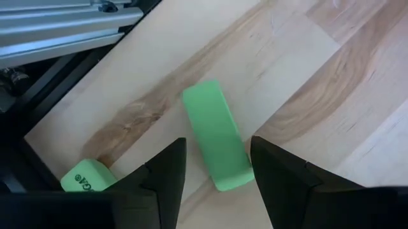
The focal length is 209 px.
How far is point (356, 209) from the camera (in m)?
0.045
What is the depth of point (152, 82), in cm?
12.3
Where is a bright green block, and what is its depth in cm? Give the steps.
Pixel: (215, 135)
Edge pixels: (196, 83), (238, 186)
Apparent size = √((238 − 196)² + (186 − 83)²) = 111 px
True size ≈ 5.4 cm
Distance = focal length × true size / apparent size = 209 × 5.4 / 111 = 10.2 cm
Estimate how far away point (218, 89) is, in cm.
10.2
